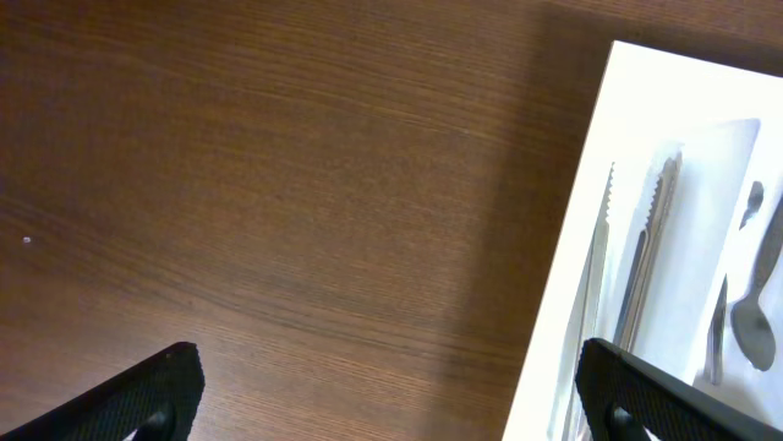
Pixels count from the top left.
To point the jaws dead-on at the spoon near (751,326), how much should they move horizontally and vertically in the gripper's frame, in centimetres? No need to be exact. The gripper should go 24 cm right and 11 cm down.
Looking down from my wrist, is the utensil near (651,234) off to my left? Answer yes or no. no
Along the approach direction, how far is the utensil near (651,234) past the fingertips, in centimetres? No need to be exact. About 17 cm along the axis.
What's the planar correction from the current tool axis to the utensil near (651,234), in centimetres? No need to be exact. Move 18 cm right and 6 cm down.
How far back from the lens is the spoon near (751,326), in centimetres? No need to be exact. Roughly 27 cm.
